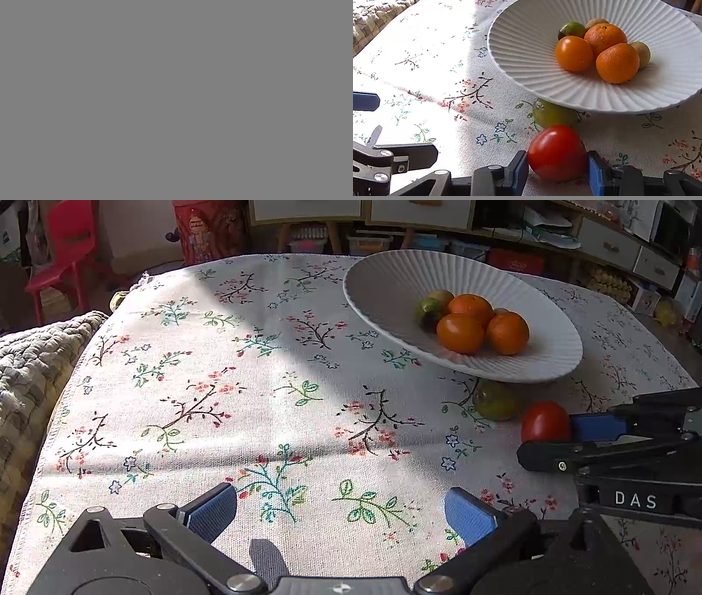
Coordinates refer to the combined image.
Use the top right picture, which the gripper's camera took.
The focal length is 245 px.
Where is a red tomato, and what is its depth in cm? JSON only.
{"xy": [557, 153], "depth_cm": 12.7}
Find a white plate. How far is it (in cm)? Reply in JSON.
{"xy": [674, 80], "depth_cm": 18.5}
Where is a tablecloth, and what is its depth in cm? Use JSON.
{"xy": [427, 41], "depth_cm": 29.0}
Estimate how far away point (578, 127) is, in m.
0.19
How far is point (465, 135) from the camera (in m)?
0.19
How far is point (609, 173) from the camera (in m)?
0.10
